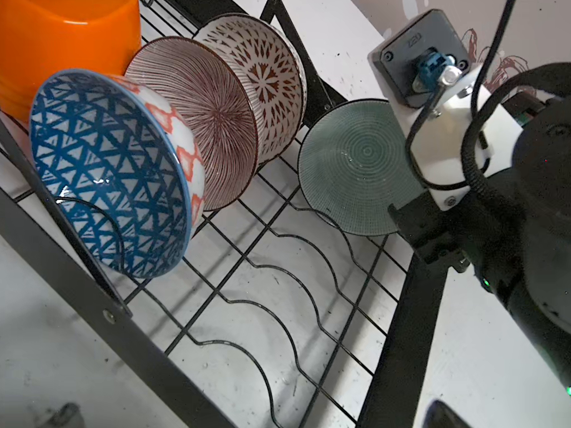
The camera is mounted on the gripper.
After a vertical flip (top swapped with bottom), which half of the image would the part of the orange bowl @ (59, 3) be in, left or right?
[A] left [B] right
A
Counting pixel columns from the left edge, does the blue-patterned bowl @ (107, 165) come before the middle column?
[A] yes [B] no
A
